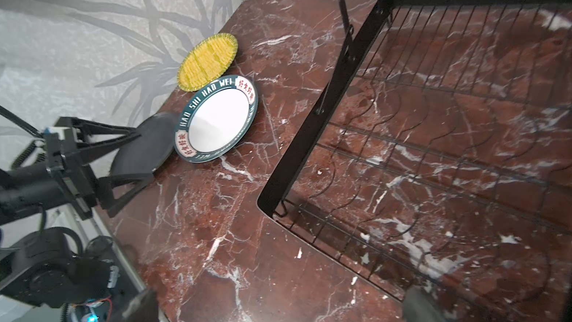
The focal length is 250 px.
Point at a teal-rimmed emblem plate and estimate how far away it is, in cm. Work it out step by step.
Location: (222, 118)
Edges: (183, 158), (247, 78)
Apparent span = √((247 - 183)² + (158 - 78)²) = 102 px
True span ≈ 20.1 cm
Depth = focal length × true span / apparent span = 250 × 20.1 / 102 = 49.3 cm
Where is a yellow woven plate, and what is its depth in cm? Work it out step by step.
Location: (208, 60)
Edges: (178, 84), (236, 39)
Apparent span = √((236 - 178)² + (84 - 39)²) = 73 px
True span ≈ 18.1 cm
Depth = focal length × true span / apparent span = 250 × 18.1 / 73 = 62.0 cm
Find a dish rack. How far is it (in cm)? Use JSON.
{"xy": [453, 174], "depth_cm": 29.9}
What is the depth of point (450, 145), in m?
0.315
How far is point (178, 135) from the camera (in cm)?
52.7
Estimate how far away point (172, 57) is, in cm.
70.9
